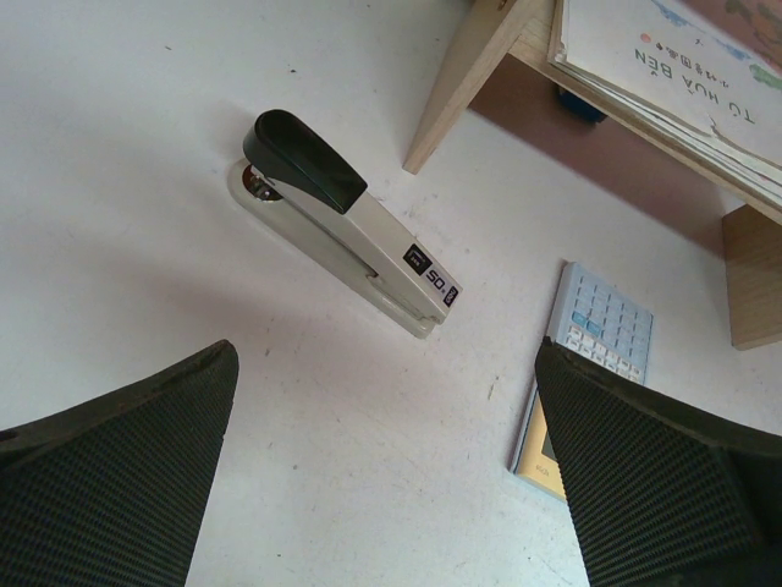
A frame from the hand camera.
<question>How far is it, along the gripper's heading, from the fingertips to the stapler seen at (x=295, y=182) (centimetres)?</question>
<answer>12.0 centimetres.</answer>
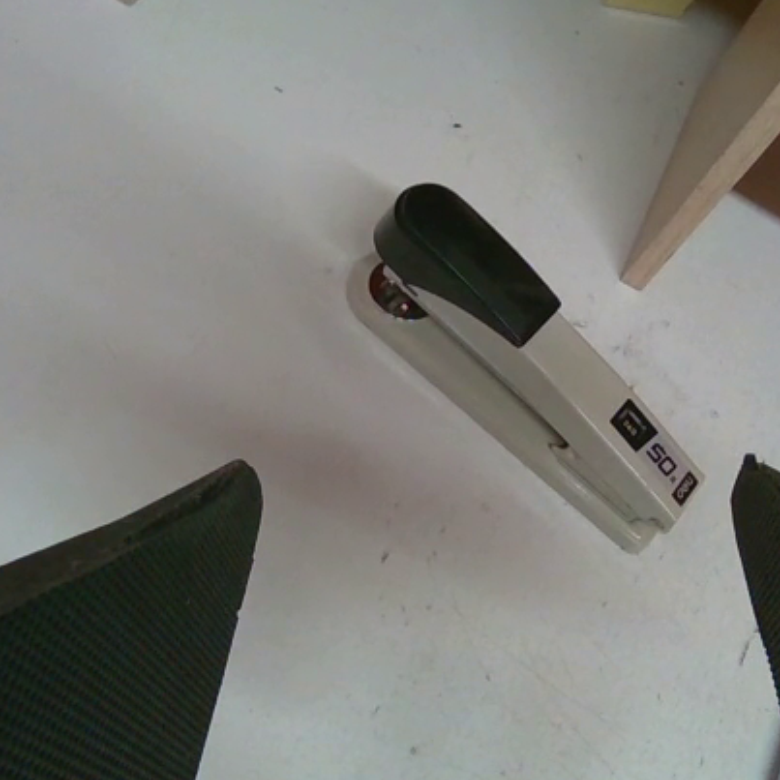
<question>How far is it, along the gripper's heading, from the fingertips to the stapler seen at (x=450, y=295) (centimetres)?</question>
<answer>10.3 centimetres.</answer>
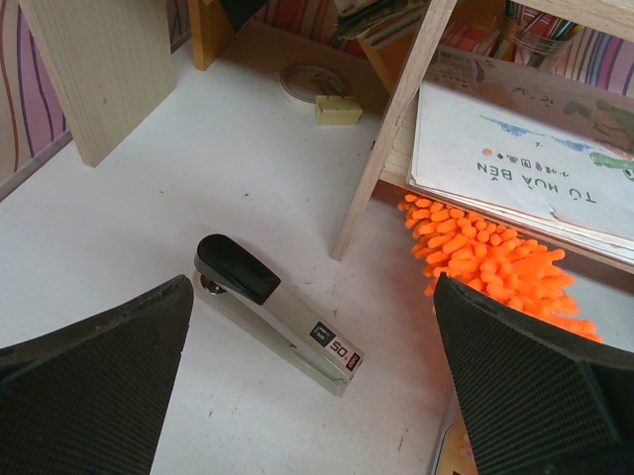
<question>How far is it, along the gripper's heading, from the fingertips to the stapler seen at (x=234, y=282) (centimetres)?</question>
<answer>6.8 centimetres.</answer>
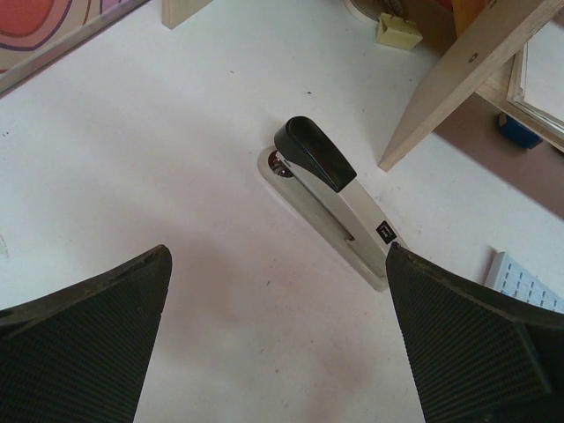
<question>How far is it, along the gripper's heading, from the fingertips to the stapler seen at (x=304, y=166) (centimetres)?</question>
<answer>10.7 centimetres.</answer>
